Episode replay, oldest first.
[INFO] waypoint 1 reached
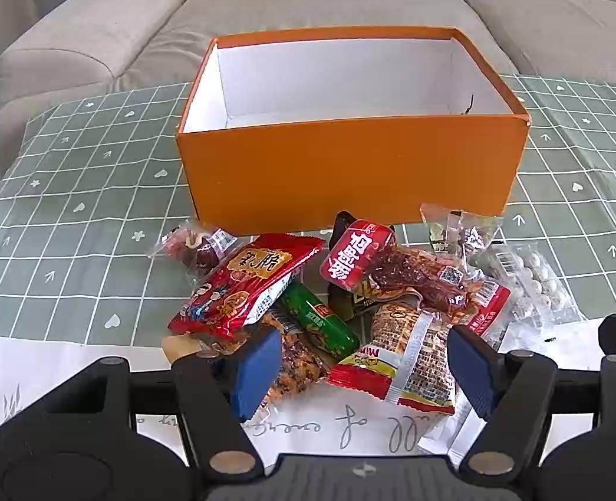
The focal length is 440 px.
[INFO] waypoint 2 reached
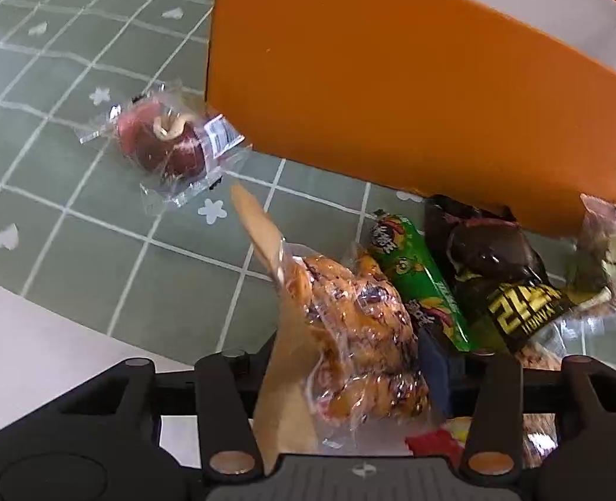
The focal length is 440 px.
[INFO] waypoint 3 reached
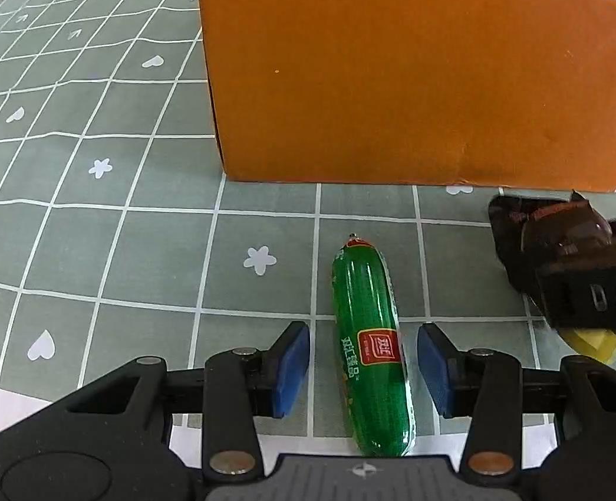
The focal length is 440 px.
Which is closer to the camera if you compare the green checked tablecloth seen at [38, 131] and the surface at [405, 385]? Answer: The surface at [405, 385]
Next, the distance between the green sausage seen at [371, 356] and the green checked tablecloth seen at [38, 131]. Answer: 240 millimetres
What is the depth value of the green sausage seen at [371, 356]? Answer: 140 millimetres
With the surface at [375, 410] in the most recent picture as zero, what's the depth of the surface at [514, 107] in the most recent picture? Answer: 31 millimetres
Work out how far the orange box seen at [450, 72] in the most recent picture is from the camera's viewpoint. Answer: 152 millimetres
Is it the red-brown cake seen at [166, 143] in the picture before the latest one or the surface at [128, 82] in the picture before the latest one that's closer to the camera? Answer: The red-brown cake seen at [166, 143] in the picture before the latest one
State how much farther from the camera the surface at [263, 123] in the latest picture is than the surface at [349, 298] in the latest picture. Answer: 26 millimetres
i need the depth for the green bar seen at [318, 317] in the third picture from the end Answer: 322 millimetres
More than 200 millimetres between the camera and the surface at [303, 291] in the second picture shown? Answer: No
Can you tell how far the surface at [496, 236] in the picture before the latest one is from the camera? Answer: 198 millimetres
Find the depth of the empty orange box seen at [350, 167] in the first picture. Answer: 354 millimetres
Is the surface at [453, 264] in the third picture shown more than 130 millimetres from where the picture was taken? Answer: Yes
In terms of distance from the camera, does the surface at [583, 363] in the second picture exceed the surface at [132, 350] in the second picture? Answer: No
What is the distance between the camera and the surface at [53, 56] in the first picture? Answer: 686 millimetres
